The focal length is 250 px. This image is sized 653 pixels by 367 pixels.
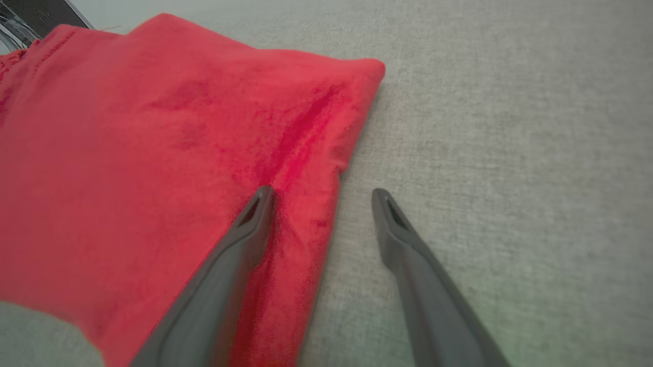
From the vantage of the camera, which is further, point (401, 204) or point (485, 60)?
point (485, 60)

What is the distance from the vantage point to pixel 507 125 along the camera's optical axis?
0.328ft

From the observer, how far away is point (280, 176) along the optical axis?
108mm

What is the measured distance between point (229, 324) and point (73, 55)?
0.18 meters

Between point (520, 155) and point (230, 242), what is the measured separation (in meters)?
0.11

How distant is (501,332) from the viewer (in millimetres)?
69

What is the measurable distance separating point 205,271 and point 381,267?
0.181 ft

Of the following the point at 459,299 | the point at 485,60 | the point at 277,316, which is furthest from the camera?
the point at 485,60

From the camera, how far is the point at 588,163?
0.09m

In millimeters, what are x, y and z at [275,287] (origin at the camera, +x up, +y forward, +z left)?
(-38, 89, 18)

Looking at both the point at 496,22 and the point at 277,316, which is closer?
the point at 277,316

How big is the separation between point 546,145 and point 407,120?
53mm

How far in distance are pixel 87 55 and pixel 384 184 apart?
0.598 ft

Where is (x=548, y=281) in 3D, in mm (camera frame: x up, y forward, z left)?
(-31, 72, -67)

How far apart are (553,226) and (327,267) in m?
0.08

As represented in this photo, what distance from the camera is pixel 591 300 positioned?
0.220 feet

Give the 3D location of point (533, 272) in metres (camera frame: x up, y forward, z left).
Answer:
(-0.029, 0.074, -0.064)

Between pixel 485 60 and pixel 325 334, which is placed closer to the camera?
pixel 325 334

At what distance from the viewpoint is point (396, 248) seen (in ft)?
0.26

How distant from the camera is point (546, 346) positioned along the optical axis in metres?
0.07

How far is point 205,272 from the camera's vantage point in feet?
0.22

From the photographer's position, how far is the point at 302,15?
21.1 cm

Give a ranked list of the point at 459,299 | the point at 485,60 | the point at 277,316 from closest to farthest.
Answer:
the point at 459,299 → the point at 277,316 → the point at 485,60
